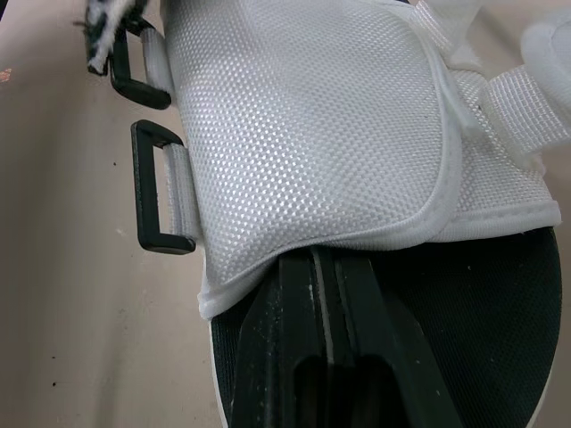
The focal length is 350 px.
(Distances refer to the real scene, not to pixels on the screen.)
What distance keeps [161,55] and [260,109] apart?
44 millimetres

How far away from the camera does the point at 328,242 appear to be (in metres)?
0.071

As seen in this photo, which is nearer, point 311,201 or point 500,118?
point 311,201

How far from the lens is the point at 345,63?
0.324ft

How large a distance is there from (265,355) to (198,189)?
0.050 metres

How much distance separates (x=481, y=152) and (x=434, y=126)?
0.017m

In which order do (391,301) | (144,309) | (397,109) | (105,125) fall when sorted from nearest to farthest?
(391,301) → (397,109) → (144,309) → (105,125)

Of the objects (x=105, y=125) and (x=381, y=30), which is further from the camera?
(x=105, y=125)

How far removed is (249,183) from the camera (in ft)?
0.267

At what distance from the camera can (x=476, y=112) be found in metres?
0.103

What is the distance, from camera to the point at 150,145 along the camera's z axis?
0.093 m

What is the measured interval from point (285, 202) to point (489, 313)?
2.64 inches

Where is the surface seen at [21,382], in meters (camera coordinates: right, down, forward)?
(-0.110, 0.071, 0.144)

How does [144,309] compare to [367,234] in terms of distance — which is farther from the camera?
[144,309]

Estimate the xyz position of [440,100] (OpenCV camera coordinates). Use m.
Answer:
(0.045, -0.033, 0.100)

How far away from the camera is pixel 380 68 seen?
0.338ft

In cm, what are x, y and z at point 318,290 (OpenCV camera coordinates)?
(0.6, 1.4, 6.4)

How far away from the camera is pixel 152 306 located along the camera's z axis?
0.510 feet

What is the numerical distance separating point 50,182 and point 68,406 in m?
0.126

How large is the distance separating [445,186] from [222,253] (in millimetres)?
55

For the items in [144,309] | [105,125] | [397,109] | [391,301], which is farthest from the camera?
[105,125]

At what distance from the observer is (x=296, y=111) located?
0.277ft

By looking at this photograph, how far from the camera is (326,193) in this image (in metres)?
0.072
